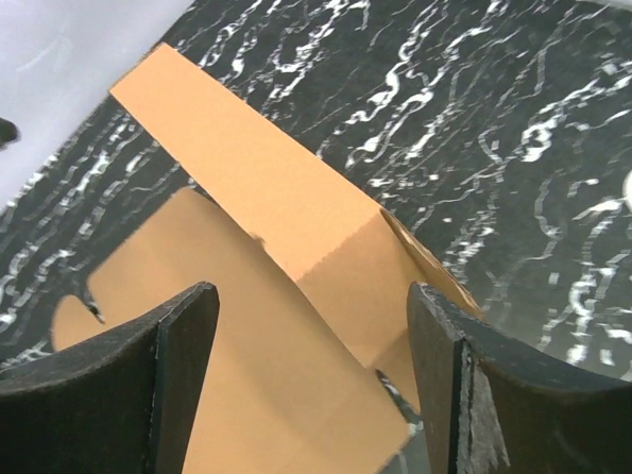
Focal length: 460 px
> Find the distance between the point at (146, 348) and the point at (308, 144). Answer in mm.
approx 441 mm
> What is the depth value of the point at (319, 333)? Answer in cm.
41.6 cm or so.
